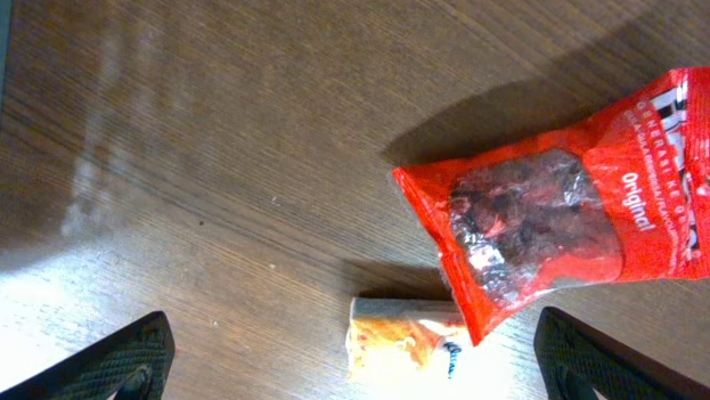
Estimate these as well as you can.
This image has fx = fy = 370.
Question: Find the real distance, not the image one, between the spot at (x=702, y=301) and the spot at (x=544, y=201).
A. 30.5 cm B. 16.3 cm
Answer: B

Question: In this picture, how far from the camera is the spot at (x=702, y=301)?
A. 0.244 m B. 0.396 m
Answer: A

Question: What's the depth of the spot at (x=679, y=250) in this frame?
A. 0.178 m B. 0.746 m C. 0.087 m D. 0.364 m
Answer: A

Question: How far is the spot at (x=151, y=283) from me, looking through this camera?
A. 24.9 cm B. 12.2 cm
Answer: A

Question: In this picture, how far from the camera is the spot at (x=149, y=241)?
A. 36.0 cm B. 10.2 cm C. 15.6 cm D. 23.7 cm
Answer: D

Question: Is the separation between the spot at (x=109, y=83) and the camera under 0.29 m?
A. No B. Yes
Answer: B

